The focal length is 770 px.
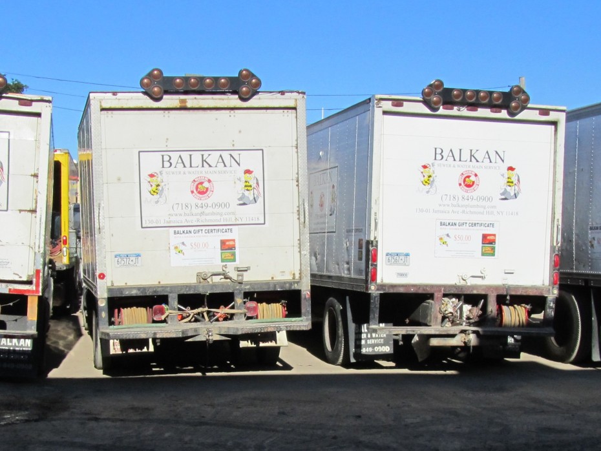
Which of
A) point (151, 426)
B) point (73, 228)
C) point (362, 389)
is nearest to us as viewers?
point (151, 426)

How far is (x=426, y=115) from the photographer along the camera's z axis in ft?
31.3

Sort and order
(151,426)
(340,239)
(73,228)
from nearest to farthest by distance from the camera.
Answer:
1. (151,426)
2. (340,239)
3. (73,228)

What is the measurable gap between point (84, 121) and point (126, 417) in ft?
14.0

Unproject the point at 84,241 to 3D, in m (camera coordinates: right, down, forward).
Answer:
(-3.15, 0.24, 11.22)

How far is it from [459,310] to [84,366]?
521 centimetres

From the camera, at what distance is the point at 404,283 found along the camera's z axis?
9.54 metres

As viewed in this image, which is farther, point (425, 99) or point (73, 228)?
point (73, 228)

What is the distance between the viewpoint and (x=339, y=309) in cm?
1085

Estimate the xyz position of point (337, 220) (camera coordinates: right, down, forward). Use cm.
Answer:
(52, -7, 1075)

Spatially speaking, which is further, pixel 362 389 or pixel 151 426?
pixel 362 389

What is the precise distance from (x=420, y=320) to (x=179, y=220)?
3320mm

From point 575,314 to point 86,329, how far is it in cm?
894

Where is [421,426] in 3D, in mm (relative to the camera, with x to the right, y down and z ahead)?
(1096, 1814, 6957)

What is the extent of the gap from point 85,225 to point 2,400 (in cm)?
326

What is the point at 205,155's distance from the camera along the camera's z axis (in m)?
8.95

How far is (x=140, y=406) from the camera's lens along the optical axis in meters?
7.73

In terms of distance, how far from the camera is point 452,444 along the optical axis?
20.9ft

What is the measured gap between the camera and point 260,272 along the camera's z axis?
916cm

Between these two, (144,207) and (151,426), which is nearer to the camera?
(151,426)

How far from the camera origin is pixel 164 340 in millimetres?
9461

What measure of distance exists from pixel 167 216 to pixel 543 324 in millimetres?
4962

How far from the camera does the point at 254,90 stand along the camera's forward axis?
29.4ft
